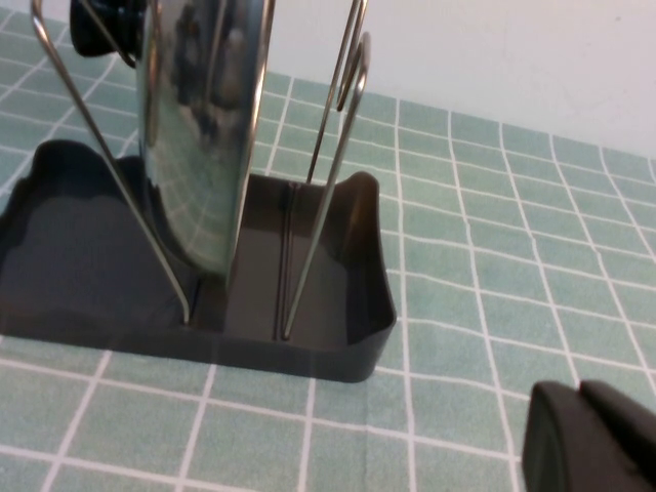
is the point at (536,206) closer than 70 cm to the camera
Yes.
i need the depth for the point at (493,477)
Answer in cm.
30.7 cm.
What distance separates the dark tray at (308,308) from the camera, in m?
0.364 m.
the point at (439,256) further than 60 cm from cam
No.
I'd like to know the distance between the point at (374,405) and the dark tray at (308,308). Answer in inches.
2.8 in.
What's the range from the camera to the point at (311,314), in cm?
36.0 cm.
